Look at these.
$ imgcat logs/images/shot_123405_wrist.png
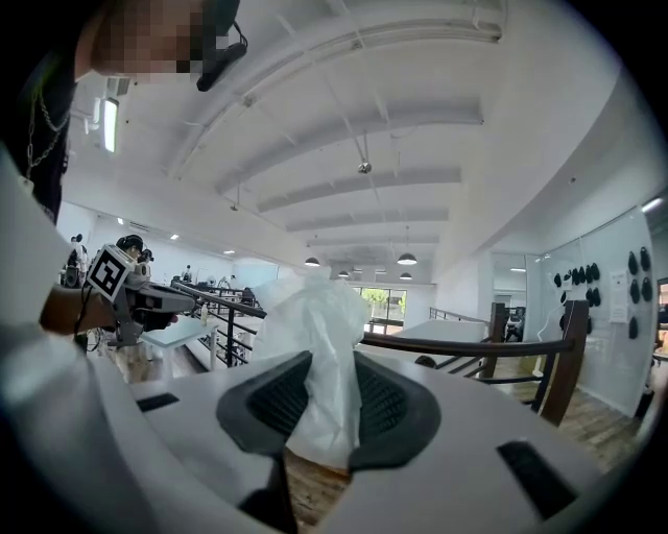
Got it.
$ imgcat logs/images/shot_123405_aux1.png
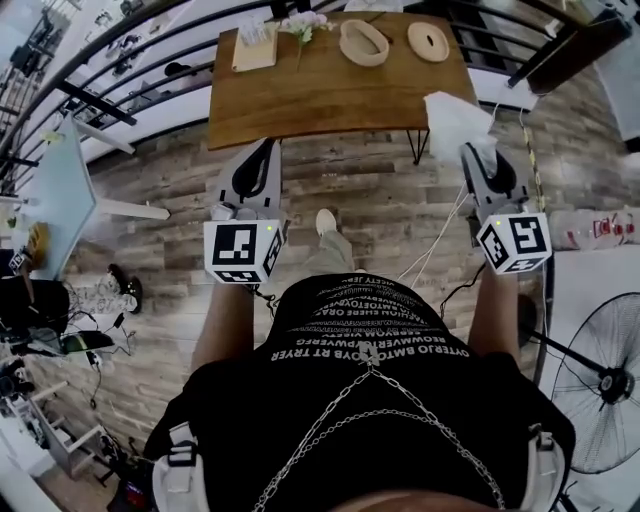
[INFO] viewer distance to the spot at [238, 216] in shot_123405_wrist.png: 4.36 meters.
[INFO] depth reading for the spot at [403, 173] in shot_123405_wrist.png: 2.83 meters.
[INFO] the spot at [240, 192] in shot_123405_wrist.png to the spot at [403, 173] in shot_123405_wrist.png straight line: 4.10 meters.
